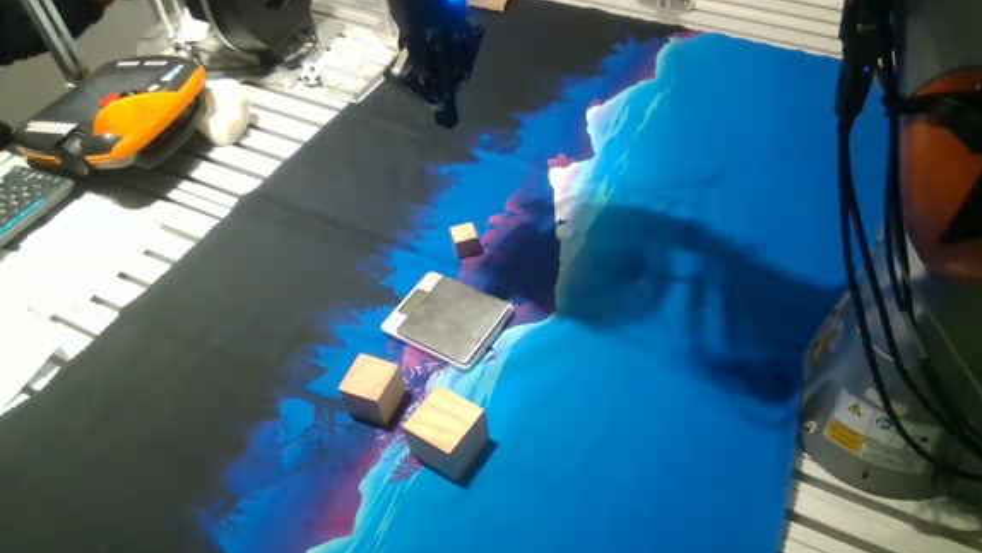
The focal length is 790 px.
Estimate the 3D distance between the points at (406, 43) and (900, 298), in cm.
50.2
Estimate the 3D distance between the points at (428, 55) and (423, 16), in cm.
4.8
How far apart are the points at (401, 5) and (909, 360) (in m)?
0.544
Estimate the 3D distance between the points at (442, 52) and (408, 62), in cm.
3.6
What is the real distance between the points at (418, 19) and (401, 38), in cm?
3.2
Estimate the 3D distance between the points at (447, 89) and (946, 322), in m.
0.513
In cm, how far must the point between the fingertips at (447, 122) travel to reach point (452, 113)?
1.3
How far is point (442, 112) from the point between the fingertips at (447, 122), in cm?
2.7
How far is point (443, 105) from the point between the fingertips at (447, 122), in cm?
3.1
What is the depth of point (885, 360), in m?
0.677
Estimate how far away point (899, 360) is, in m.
0.667
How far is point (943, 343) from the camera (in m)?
0.650
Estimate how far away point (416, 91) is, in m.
0.766
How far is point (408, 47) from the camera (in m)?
0.747
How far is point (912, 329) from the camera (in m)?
0.660
